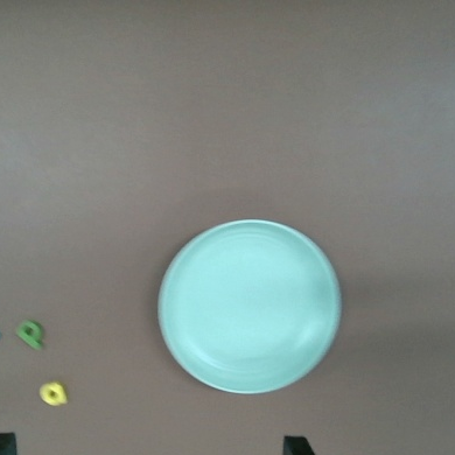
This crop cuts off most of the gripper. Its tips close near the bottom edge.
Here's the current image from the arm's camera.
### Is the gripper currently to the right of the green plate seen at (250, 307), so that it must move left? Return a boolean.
False

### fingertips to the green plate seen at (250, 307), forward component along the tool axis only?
0.361m

